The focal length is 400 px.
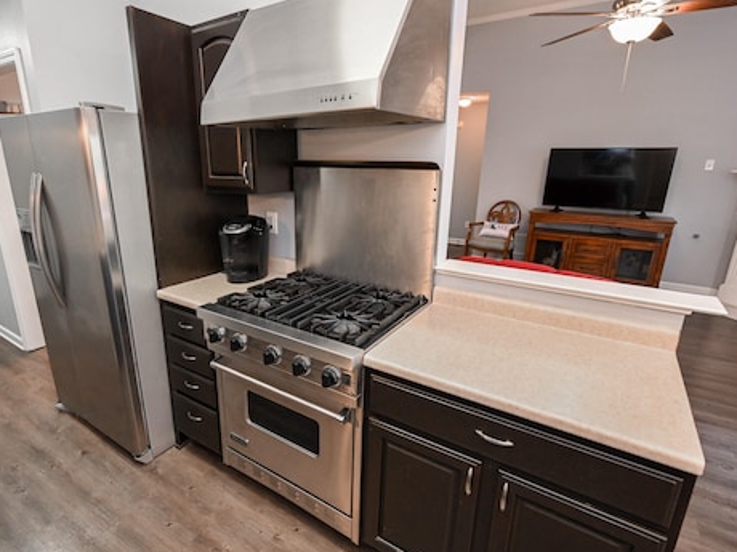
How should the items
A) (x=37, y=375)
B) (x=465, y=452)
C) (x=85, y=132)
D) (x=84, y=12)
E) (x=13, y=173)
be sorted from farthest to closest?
(x=37, y=375) > (x=84, y=12) > (x=13, y=173) > (x=85, y=132) > (x=465, y=452)

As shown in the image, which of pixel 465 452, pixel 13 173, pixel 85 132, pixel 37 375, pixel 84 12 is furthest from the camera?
pixel 37 375

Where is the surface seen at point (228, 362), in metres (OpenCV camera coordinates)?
(-0.62, 0.38, 1.67)

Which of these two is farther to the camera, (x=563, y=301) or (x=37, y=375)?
(x=37, y=375)

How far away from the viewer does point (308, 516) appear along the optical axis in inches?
69.8

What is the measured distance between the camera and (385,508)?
57.0 inches

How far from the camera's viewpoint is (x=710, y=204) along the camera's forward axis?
15.7 feet

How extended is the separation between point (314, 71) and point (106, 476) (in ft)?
7.02

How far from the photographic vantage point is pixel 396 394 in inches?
51.1

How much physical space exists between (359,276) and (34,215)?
1.60m

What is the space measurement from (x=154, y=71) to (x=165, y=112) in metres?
0.18

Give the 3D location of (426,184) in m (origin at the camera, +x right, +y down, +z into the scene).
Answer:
(0.24, -0.39, 1.74)

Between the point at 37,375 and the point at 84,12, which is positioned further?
the point at 37,375

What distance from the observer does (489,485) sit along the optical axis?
120 cm

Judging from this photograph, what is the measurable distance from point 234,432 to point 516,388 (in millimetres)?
1276

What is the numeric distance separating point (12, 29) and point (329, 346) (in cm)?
274

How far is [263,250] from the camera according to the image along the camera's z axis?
6.93 feet

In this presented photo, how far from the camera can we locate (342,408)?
1.40 metres

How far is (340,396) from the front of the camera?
1379 mm

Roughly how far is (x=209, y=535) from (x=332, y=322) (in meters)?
1.09

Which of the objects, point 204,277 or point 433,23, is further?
point 204,277

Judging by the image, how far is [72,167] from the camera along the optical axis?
5.25 ft

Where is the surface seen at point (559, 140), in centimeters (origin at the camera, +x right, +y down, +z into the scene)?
(235, -171, 529)
